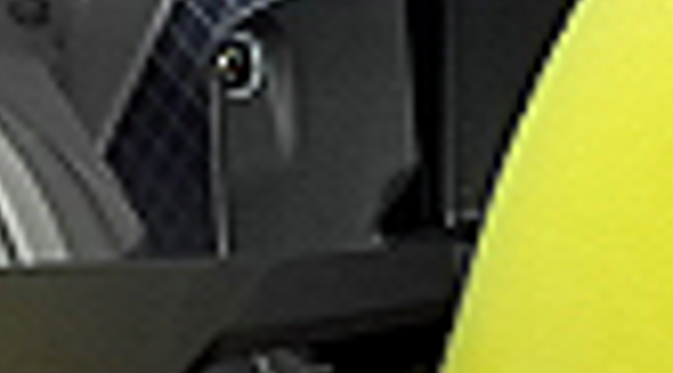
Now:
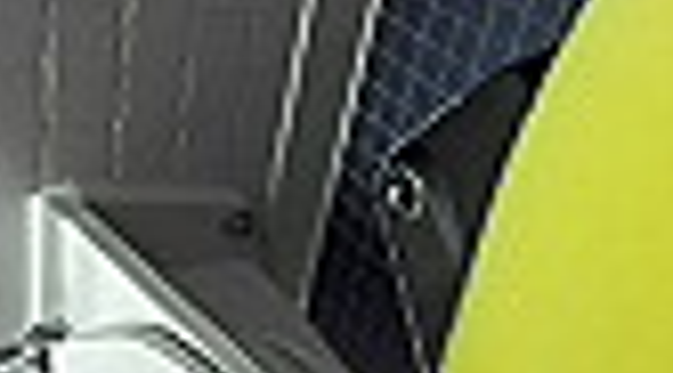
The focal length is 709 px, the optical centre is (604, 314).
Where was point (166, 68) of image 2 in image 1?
out of view
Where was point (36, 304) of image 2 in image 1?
out of view
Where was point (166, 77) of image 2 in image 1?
out of view
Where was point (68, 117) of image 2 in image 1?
out of view
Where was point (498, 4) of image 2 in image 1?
out of view
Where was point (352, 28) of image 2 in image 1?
out of view
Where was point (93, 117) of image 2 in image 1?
out of view
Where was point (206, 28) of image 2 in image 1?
out of view
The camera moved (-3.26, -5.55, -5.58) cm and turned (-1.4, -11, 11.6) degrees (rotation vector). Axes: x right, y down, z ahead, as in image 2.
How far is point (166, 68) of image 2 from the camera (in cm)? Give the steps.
Match in image 1: out of view, so can't triangulate
Estimated depth ≈ 94.7 cm
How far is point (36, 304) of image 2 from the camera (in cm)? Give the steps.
Match in image 1: out of view, so can't triangulate
Estimated depth ≈ 93.1 cm
